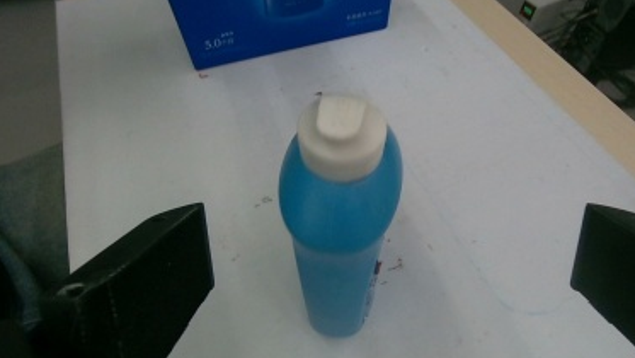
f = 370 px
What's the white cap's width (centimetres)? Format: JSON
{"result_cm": 2.9}
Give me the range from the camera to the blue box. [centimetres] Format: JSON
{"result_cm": 39.9}
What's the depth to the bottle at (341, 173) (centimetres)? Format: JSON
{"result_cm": 12.9}
